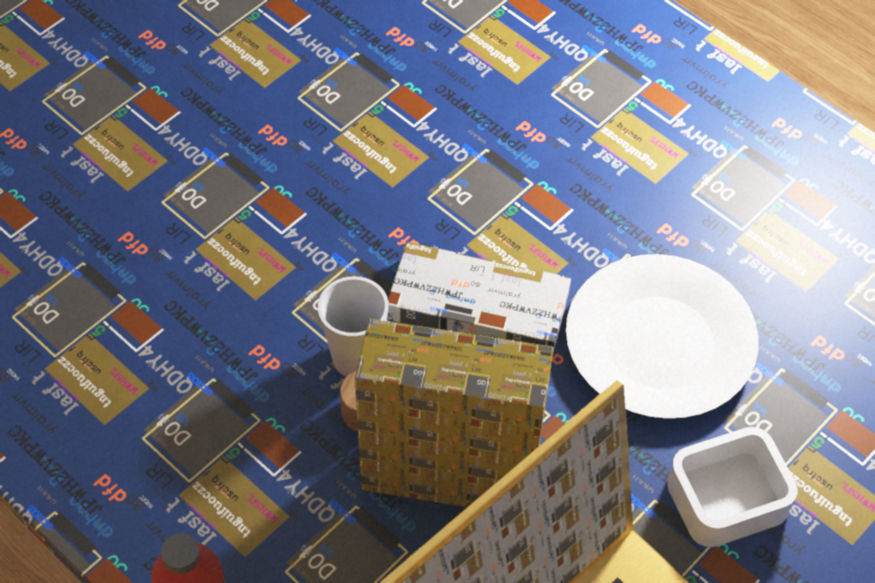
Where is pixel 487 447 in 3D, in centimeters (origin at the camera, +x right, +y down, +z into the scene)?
(4.3, 13.5, 138.6)

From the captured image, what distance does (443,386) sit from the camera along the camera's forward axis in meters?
1.320

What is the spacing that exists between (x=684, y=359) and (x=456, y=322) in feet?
0.743

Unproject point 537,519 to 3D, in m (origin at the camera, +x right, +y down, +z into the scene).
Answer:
(0.082, 0.188, 1.323)

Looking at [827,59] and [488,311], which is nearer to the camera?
[488,311]

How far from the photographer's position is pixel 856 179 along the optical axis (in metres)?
1.705

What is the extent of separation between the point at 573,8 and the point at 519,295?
16.43 inches

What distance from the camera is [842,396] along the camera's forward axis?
5.118ft

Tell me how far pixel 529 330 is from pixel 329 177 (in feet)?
0.954

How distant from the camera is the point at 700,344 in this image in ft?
5.202

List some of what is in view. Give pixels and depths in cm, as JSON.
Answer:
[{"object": "cup", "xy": [351, 316], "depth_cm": 155.8}, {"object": "plate", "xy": [663, 335], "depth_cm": 159.1}]

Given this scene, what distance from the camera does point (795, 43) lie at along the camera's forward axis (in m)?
2.689

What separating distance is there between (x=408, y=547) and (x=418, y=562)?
0.811 ft

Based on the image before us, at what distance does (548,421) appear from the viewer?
5.057 ft

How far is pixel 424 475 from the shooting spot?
145.2 centimetres

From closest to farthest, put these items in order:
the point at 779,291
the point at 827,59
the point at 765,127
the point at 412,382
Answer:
the point at 412,382
the point at 779,291
the point at 765,127
the point at 827,59

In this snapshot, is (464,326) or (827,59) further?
(827,59)

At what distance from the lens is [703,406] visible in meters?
1.531
